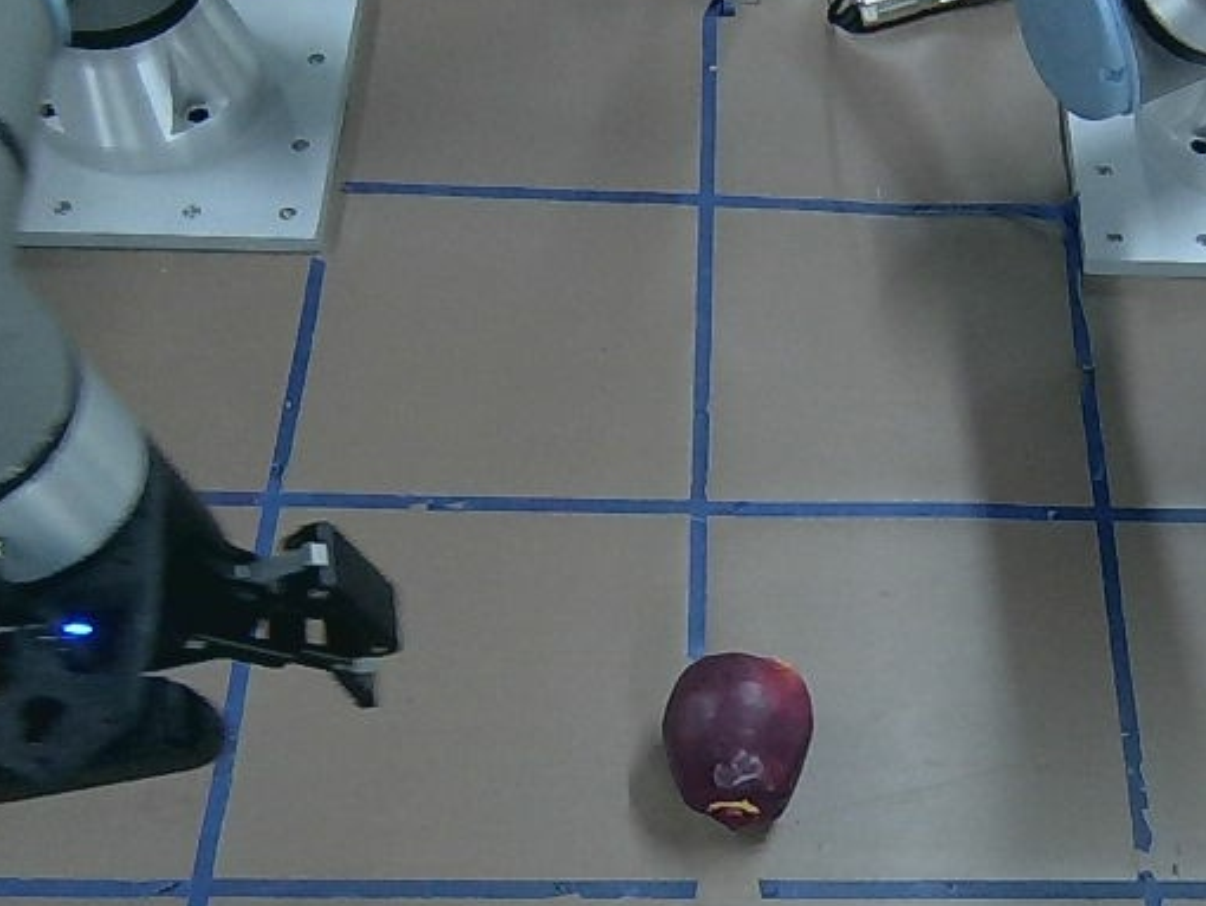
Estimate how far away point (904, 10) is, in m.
1.169
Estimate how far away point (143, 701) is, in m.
0.501
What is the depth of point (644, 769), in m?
0.881
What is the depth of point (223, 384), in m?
0.998
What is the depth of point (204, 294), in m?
1.037
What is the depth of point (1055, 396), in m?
1.027
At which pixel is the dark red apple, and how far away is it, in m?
(734, 725), 0.828 m
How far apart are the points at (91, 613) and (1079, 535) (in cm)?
59.7
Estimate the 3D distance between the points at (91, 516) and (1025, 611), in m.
0.561
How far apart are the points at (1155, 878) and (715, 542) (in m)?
0.312
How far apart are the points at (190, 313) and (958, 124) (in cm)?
52.3
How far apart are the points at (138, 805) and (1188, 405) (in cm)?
65.3
